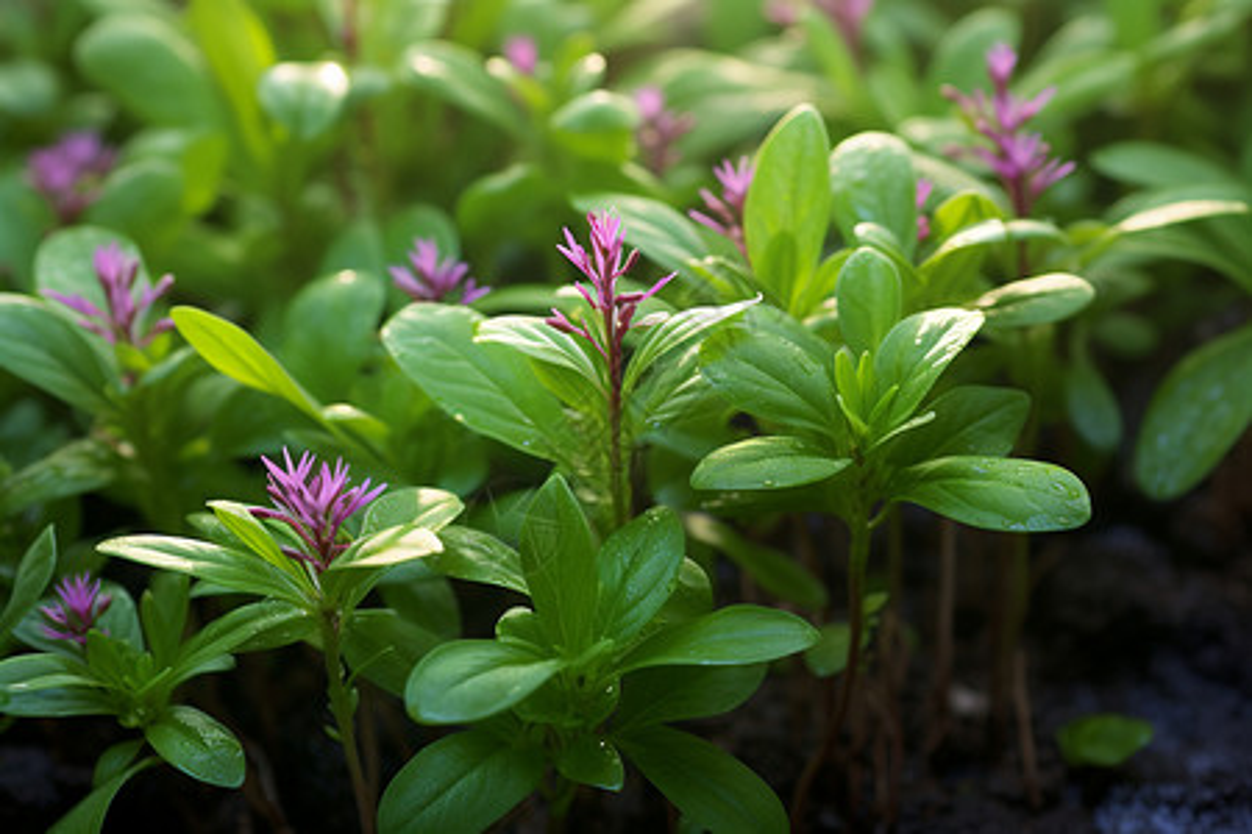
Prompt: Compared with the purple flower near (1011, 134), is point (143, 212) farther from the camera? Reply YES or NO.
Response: YES

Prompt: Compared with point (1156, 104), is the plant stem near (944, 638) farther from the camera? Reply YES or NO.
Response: NO

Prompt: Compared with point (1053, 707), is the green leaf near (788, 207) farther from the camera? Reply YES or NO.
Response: NO

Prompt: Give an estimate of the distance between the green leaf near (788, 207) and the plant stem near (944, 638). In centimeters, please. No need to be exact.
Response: ~12 cm

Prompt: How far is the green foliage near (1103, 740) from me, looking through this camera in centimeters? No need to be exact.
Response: ~45 cm

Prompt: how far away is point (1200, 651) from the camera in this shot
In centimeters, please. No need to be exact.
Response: ~49 cm

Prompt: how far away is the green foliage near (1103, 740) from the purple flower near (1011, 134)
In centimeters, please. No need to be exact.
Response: ~15 cm

